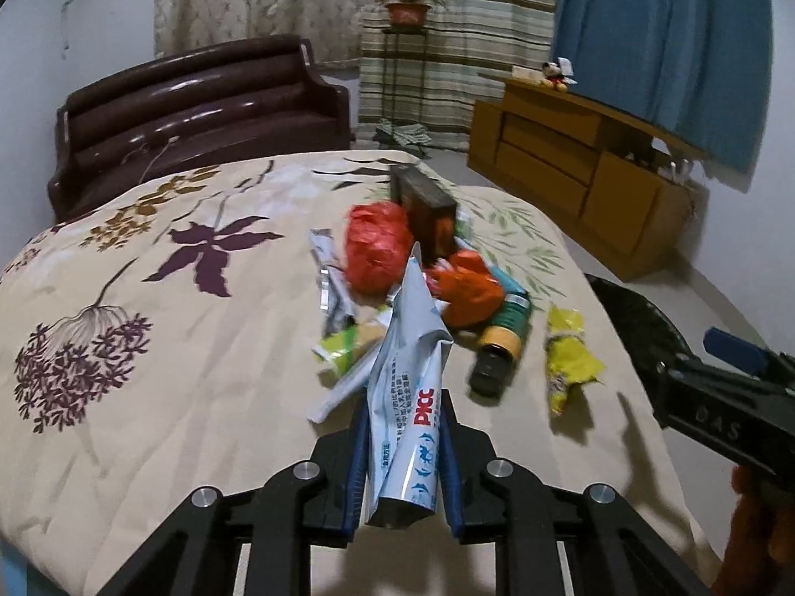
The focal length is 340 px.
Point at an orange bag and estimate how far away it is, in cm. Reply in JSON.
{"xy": [462, 280], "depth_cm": 18.5}
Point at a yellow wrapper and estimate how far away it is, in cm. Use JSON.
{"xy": [573, 365], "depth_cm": 15.8}
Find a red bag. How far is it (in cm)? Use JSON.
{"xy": [379, 240], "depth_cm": 21.0}
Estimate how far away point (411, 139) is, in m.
2.05
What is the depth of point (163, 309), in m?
0.20
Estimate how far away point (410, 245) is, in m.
0.24
